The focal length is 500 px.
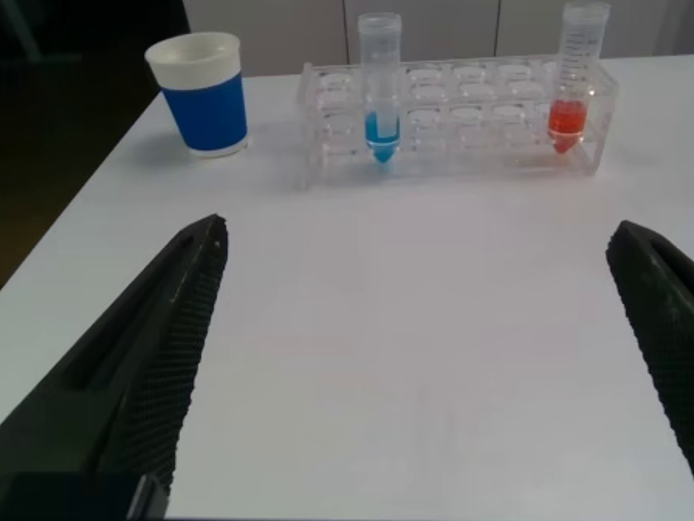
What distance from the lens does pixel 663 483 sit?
0.702 feet

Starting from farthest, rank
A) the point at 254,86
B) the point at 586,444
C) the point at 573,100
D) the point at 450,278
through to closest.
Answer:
the point at 254,86 → the point at 573,100 → the point at 450,278 → the point at 586,444

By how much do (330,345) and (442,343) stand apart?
64 mm

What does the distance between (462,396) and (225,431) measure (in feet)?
0.399

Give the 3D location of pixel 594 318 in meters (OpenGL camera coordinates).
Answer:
(0.145, -0.034, -0.286)

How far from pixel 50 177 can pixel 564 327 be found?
7.179 ft

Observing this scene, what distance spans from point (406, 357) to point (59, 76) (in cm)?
314.6

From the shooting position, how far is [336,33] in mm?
1321

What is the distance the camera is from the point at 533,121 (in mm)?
384

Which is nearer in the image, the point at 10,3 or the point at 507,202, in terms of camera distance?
the point at 507,202

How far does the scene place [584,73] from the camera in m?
0.356

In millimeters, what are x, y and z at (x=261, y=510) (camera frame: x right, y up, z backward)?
(-38, -110, -224)

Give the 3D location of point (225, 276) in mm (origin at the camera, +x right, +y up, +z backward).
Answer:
(-82, -11, -343)

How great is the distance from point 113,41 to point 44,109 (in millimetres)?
867

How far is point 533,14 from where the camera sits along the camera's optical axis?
1.198 m

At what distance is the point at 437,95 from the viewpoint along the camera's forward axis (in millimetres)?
388

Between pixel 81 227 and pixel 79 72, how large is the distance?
9.446 ft

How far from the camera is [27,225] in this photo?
5.830 ft

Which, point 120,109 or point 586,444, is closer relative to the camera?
point 586,444

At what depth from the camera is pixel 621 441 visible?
23.0 centimetres

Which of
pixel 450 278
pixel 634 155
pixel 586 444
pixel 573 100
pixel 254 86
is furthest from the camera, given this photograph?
pixel 254 86

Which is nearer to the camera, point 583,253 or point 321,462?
point 321,462

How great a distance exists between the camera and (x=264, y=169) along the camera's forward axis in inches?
17.50
